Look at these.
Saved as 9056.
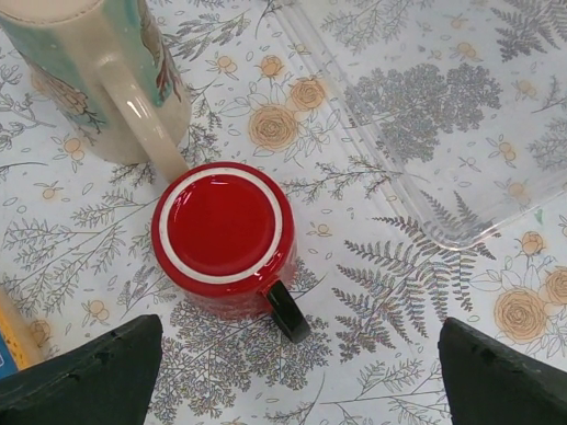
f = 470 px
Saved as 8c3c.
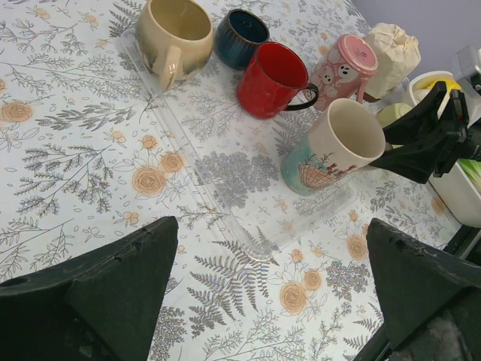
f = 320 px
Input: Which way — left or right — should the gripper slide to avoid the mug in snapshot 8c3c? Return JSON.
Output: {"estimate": "left"}
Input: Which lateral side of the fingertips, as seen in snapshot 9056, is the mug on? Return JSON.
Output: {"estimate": "left"}
